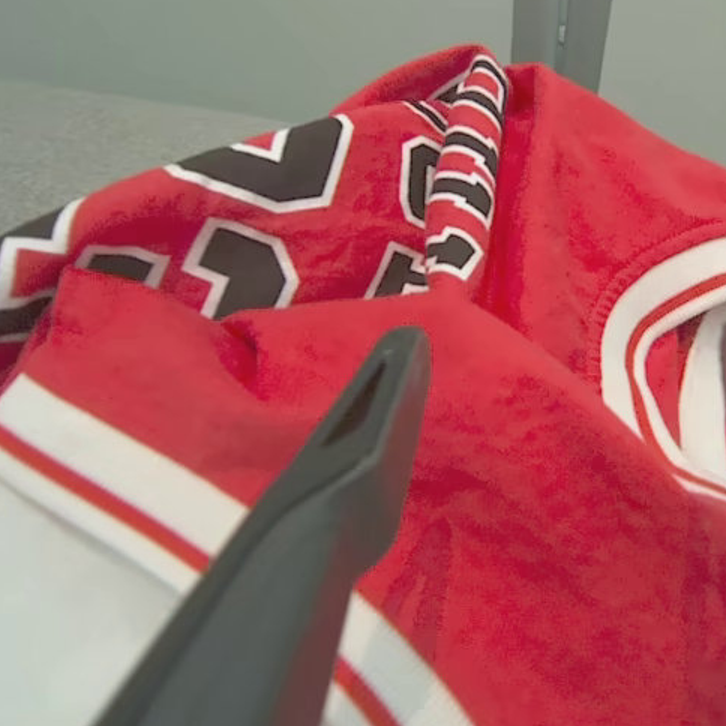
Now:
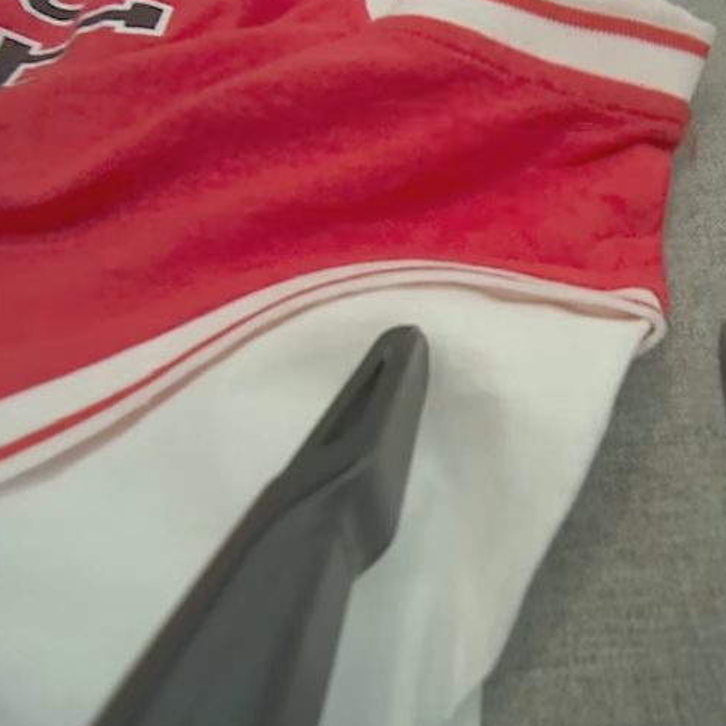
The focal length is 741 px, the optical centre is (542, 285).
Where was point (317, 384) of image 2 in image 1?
out of view
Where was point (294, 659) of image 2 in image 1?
on the gripper
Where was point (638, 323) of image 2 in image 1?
out of view
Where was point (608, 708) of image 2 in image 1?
out of view
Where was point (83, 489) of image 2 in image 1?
out of view
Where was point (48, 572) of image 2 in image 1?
out of view
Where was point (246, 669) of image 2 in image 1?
on the gripper
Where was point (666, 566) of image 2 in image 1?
out of view
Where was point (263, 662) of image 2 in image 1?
on the gripper
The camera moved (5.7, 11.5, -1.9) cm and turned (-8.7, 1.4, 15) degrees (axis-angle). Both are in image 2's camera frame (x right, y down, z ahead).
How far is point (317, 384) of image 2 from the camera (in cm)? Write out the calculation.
Same point in image 1: out of view, so can't triangulate
Depth ≈ 12.1 cm
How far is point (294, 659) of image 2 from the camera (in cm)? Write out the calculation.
Same point in image 1: it moves with the camera, so can't triangulate
Depth ≈ 6.5 cm
